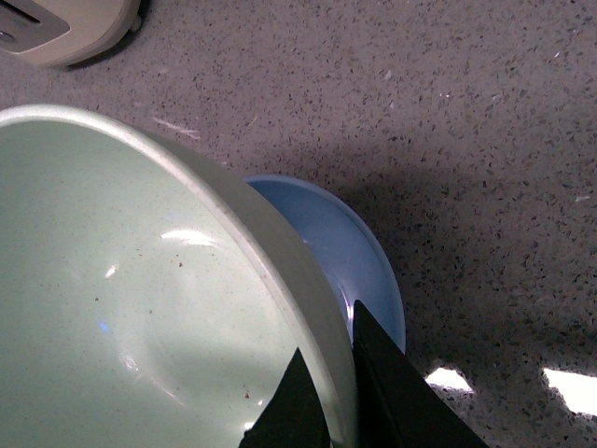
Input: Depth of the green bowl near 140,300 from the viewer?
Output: 14.8 cm
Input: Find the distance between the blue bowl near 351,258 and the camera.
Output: 19.2 cm
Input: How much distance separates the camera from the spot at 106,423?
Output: 14.2 cm
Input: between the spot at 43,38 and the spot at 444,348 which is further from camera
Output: The spot at 43,38
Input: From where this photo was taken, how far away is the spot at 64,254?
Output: 13.8 cm
